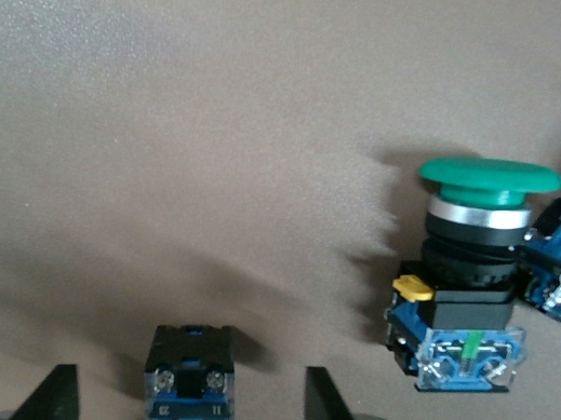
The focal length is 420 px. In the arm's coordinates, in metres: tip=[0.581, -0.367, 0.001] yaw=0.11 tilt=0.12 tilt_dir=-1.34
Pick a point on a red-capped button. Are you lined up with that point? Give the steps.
Red-capped button: pixel (189, 405)
Spot straight below the gripper: (192, 394)
Gap right in the image ~ 0.001 m
Gap up in the image ~ 0.013 m, ignoring height (the point only appears below the landing spot because of the viewpoint)
Image right, in the arm's axes = (cos(yaw), sin(yaw)) = (cos(0.11), sin(0.11)) = (0.994, 0.110)
Image up, in the arm's axes = (-sin(yaw), cos(yaw)) = (-0.110, 0.994)
Move = gap right * image right + gap up * image up = 0.001 * (0.994, 0.110) + 0.013 * (-0.110, 0.994) = (0.000, 0.013) m
Goal = tip + move = (0.581, -0.367) + (0.000, 0.013) = (0.581, -0.354) m
Distance to move = sqrt(0.000**2 + 0.013**2) = 0.013 m
Lined up (within 0.02 m)? 0.013 < 0.02, so yes
